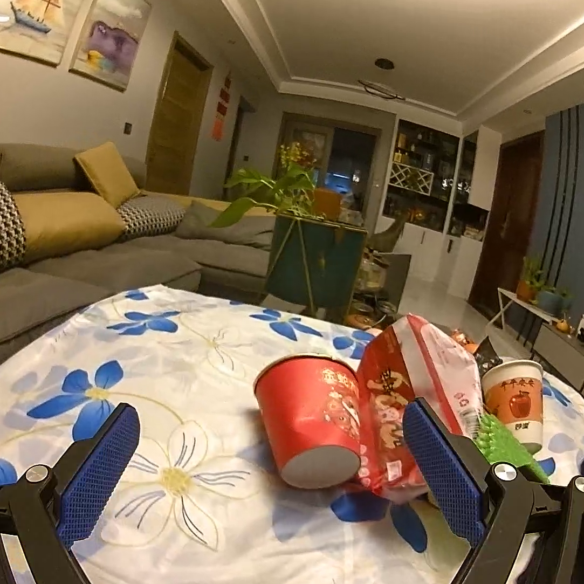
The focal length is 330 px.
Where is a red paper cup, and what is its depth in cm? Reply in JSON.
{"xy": [311, 422], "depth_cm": 18.7}
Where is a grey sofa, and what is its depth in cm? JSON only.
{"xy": [6, 274], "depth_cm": 81.4}
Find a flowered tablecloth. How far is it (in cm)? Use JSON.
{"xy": [179, 489], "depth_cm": 16.6}
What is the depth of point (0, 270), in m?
0.805
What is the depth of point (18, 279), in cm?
78.1
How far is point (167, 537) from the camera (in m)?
0.136
